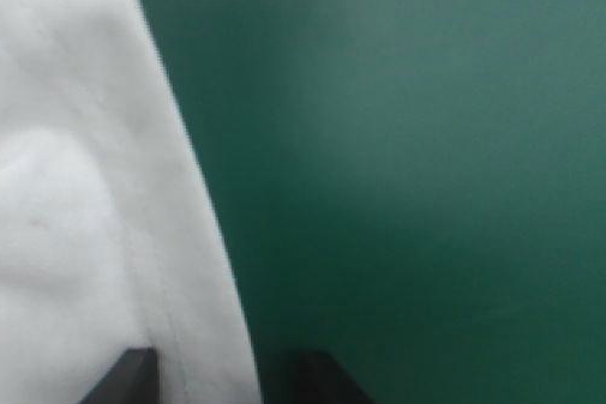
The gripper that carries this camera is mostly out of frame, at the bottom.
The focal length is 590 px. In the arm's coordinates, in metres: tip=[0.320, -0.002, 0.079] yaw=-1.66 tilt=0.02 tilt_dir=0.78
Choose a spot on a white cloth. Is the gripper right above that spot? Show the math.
White cloth: pixel (28, 234)
Spot straight below the gripper: (227, 395)
Gap right in the image ~ -0.037 m
Gap up in the image ~ 0.035 m
Image right, in the arm's axes = (cos(yaw), sin(yaw)) = (cos(-1.66), sin(-1.66)) = (-0.089, -0.996)
Image up, in the arm's axes = (-sin(yaw), cos(yaw)) = (0.996, -0.089)
Move = gap right * image right + gap up * image up = -0.037 * (-0.089, -0.996) + 0.035 * (0.996, -0.089) = (0.038, 0.034) m
Target = tip + move = (0.320, -0.002) + (0.038, 0.034) = (0.358, 0.032) m
Length of the move = sqrt(0.038**2 + 0.034**2) = 0.051 m
Lined up (within 0.02 m)? 0.051 >= 0.02, so no
